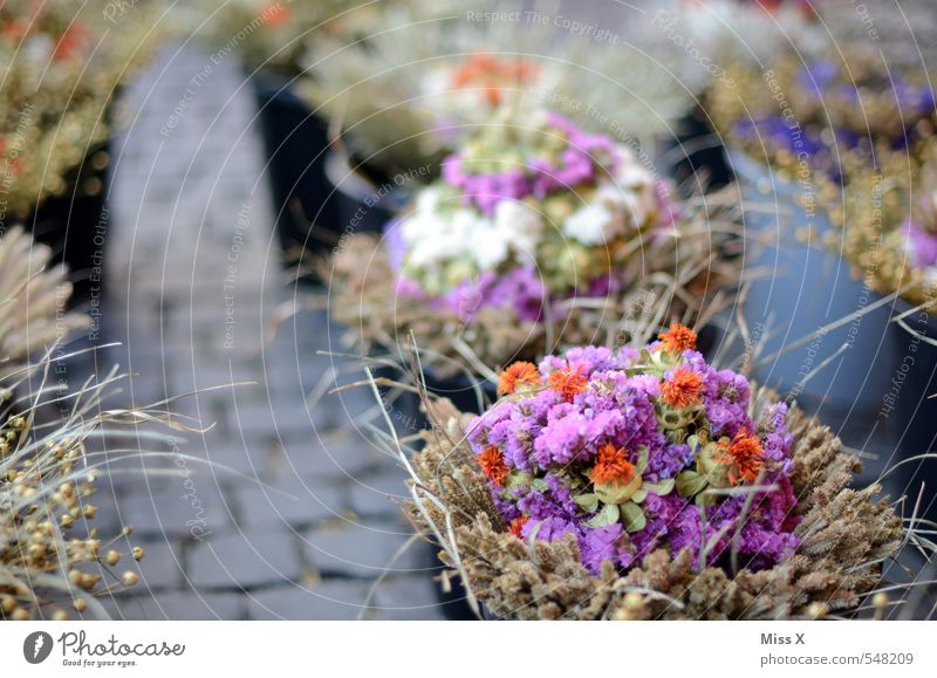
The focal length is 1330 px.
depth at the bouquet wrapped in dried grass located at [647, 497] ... 758 mm.
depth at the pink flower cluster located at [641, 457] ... 764 mm.
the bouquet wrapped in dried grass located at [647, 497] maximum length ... 306 mm.
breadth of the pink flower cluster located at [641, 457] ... 187 mm.
